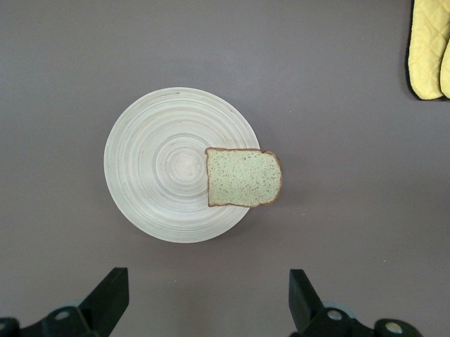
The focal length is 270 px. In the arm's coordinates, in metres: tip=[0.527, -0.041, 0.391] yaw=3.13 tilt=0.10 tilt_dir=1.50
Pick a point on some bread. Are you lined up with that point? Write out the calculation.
Bread: pixel (244, 175)
Going straight down, the gripper lands at: (222, 168)
Error right in the image ~ 0.040 m
Error up in the image ~ -0.012 m
Image right, in the arm's axes = (cos(yaw), sin(yaw)) = (cos(3.13), sin(3.13)) = (-1.000, 0.012)
Image up, in the arm's axes = (-sin(yaw), cos(yaw)) = (-0.012, -1.000)
Move = error right * image right + error up * image up = 0.040 * (-1.000, 0.012) + (-0.012) * (-0.012, -1.000) = (-0.040, 0.012) m
New position = tip + move = (0.527, -0.041) + (-0.040, 0.012) = (0.487, -0.029) m
Length of the move = sqrt((-0.040)**2 + 0.012**2) = 0.042 m
Lined up (within 0.02 m)? 0.042 >= 0.02, so no
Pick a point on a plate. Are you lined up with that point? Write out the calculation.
Plate: pixel (158, 140)
Going straight down, the gripper lands at: (222, 168)
Error right in the image ~ -0.125 m
Error up in the image ~ 0.054 m
Image right, in the arm's axes = (cos(yaw), sin(yaw)) = (cos(3.13), sin(3.13)) = (-1.000, 0.012)
Image up, in the arm's axes = (-sin(yaw), cos(yaw)) = (-0.012, -1.000)
Move = error right * image right + error up * image up = -0.125 * (-1.000, 0.012) + 0.054 * (-0.012, -1.000) = (0.124, -0.056) m
New position = tip + move = (0.527, -0.041) + (0.124, -0.056) = (0.651, -0.097) m
Length of the move = sqrt(0.124**2 + (-0.056)**2) = 0.136 m
Lined up (within 0.02 m)? 0.136 >= 0.02, so no
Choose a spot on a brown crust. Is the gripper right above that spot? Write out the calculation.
Brown crust: pixel (218, 149)
Going straight down, the gripper lands at: (222, 168)
Error right in the image ~ -0.007 m
Error up in the image ~ 0.036 m
Image right, in the arm's axes = (cos(yaw), sin(yaw)) = (cos(3.13), sin(3.13)) = (-1.000, 0.012)
Image up, in the arm's axes = (-sin(yaw), cos(yaw)) = (-0.012, -1.000)
Move = error right * image right + error up * image up = -0.007 * (-1.000, 0.012) + 0.036 * (-0.012, -1.000) = (0.007, -0.036) m
New position = tip + move = (0.527, -0.041) + (0.007, -0.036) = (0.534, -0.077) m
Length of the move = sqrt(0.007**2 + (-0.036)**2) = 0.037 m
Lined up (within 0.02 m)? 0.037 >= 0.02, so no
